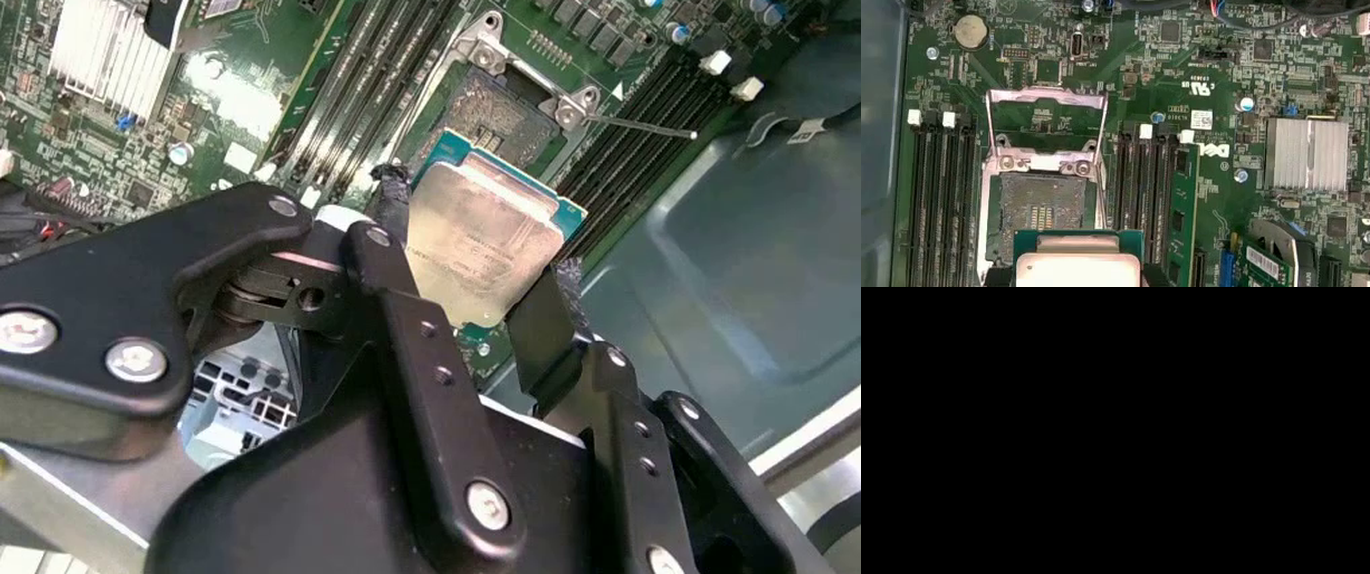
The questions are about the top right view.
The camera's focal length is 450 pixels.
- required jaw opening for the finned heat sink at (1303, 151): 4.6 cm
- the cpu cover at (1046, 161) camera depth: 26.7 cm
